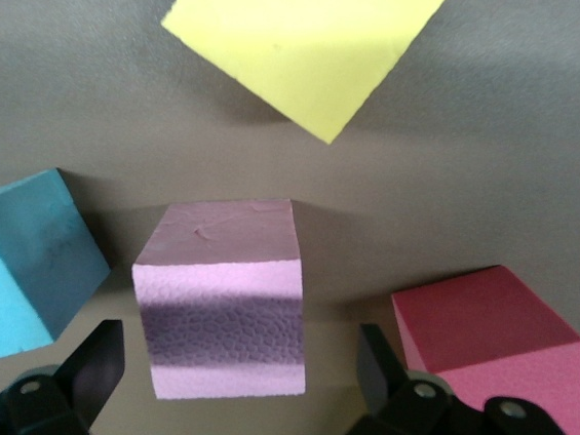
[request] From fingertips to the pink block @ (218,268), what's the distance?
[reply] 4.8cm.
